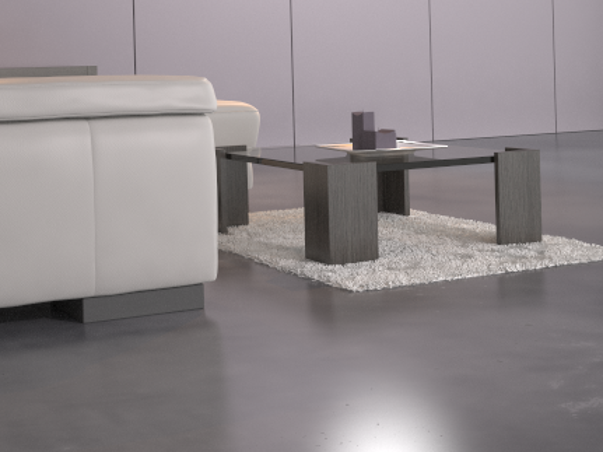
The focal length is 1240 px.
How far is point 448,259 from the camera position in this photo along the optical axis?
3.40 meters

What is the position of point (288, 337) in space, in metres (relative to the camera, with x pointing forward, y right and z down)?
(2.58, -0.02, 0.22)

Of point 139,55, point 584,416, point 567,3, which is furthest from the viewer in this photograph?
point 567,3

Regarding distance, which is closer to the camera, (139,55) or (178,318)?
(178,318)

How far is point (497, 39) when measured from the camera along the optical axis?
26.9ft

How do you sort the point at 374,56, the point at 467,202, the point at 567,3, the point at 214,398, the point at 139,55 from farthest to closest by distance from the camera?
the point at 567,3, the point at 374,56, the point at 139,55, the point at 467,202, the point at 214,398

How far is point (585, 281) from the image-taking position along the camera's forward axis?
306 cm

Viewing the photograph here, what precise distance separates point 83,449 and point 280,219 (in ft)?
8.08

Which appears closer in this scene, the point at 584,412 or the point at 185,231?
the point at 584,412

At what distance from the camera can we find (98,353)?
2.51 meters

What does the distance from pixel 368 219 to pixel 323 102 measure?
4.35 metres

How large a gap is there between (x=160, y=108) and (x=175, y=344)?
0.54 meters

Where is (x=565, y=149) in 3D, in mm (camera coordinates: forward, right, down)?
(7121, 1530, -440)

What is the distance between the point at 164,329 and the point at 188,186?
33 centimetres

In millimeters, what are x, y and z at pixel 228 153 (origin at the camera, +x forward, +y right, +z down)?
(3966, -231, -232)

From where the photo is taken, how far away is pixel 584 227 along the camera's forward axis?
3984 mm

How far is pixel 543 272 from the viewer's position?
3.22 metres

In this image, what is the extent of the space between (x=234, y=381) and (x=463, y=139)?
6.10 meters

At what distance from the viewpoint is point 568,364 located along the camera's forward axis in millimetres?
2286

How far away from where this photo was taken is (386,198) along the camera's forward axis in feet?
14.5

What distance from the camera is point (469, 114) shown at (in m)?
8.15

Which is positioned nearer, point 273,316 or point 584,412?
point 584,412

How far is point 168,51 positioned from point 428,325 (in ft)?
15.8
